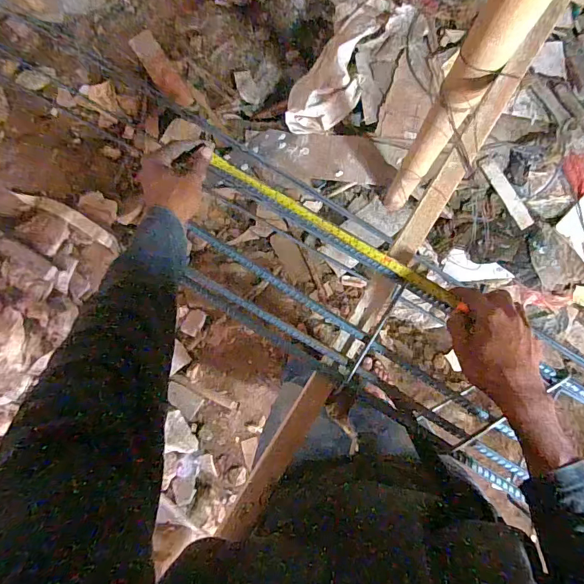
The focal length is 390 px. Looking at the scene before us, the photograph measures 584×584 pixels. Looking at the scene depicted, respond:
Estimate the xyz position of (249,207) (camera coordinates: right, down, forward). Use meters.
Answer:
(-0.054, -0.114, 0.523)

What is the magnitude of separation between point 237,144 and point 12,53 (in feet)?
3.071

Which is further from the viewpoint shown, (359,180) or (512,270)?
(359,180)

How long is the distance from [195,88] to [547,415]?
158.7cm

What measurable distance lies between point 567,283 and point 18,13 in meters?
2.281

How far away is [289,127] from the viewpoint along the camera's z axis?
1405 millimetres

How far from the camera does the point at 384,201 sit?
137.7 cm

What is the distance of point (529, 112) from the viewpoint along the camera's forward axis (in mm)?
1193

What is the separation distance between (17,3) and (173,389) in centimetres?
162.4

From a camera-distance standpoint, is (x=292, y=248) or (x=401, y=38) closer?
(x=292, y=248)

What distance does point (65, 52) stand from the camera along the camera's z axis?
1555mm

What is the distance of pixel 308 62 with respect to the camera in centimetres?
148.6

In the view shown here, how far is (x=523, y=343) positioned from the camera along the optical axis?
0.412 meters

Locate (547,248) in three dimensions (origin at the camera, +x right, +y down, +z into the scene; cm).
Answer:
(83.9, -14.3, 119.3)

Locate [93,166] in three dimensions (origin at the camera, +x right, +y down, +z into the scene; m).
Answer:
(-0.789, -0.511, 1.629)

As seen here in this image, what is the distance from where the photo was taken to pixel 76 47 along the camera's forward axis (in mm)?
1563

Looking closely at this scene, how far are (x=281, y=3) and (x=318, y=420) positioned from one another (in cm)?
168.4

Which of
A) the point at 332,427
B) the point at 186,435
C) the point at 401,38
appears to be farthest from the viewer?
the point at 186,435

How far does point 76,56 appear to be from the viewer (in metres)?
1.555

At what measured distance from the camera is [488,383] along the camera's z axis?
413 mm

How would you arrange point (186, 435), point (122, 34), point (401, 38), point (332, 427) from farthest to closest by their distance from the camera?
point (122, 34)
point (186, 435)
point (401, 38)
point (332, 427)

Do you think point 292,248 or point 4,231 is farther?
point 4,231

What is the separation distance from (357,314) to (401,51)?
1093 millimetres
